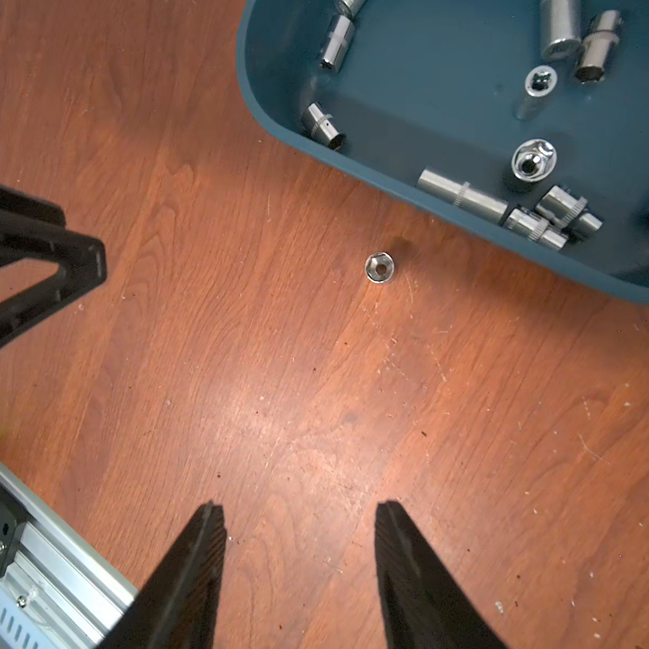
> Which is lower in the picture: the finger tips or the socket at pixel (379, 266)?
The finger tips.
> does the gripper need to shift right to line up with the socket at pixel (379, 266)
Yes.
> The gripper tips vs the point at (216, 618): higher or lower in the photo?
Higher.
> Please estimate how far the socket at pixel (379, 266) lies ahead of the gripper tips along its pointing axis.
0.151m.
